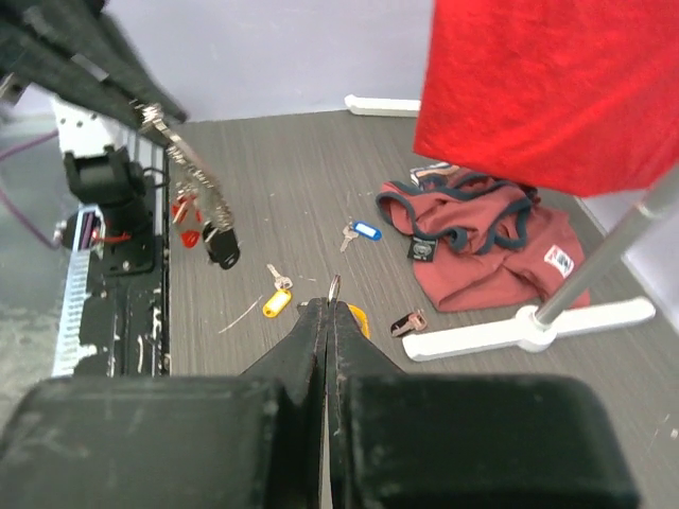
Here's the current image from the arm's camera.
Given the surface at x=199, y=181 and the surface at x=253, y=303, the farther one from the lens is the surface at x=253, y=303.
The depth of the surface at x=603, y=231 is 71cm.
In the real scene, the surface at x=141, y=297 and the surface at x=88, y=282 are separated by 8cm, point to point.
Looking through the camera, the surface at x=415, y=155 is about 79cm away.
Seen from the camera, of the surface at x=190, y=140 and the surface at x=88, y=282 the further one is the surface at x=190, y=140.
From where the picture was taken, the surface at x=141, y=297 is about 57cm away.
The straight-line distance between the surface at x=415, y=155 and the surface at x=253, y=303 is 43cm.
